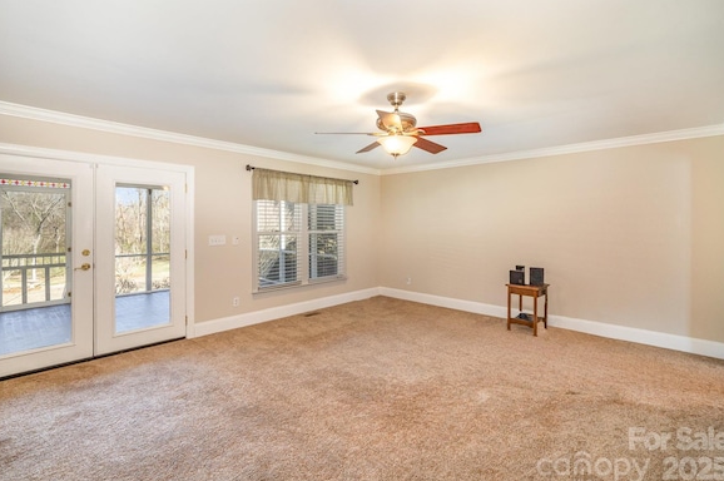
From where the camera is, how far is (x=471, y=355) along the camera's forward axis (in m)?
3.89

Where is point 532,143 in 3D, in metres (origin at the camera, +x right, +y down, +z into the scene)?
(2.18, -1.24, 4.57)

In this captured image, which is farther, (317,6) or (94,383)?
(94,383)

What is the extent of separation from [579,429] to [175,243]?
169 inches

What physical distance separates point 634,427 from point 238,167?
4.80 metres

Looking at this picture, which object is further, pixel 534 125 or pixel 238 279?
pixel 238 279

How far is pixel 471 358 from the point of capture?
3782 millimetres

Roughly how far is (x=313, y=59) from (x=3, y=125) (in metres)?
3.03

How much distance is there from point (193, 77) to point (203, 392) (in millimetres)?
2509

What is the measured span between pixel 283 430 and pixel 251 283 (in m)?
2.80

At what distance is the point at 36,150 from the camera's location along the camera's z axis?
330 centimetres

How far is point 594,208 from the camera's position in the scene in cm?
461

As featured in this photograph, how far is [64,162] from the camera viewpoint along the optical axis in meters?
3.46

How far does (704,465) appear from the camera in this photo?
7.06 feet

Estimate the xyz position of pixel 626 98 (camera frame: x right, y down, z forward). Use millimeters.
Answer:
(2205, -1187, 2993)

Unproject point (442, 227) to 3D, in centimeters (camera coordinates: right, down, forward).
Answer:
(136, -22, 604)

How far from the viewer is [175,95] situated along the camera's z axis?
2.91 metres

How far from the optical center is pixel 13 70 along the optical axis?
242cm

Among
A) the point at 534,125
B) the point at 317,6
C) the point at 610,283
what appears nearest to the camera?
the point at 317,6

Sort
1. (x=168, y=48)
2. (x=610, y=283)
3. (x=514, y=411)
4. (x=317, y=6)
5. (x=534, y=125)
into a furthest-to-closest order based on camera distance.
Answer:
(x=610, y=283), (x=534, y=125), (x=514, y=411), (x=168, y=48), (x=317, y=6)

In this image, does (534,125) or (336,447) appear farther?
(534,125)

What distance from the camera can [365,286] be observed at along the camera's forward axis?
22.0 ft

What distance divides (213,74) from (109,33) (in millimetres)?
655
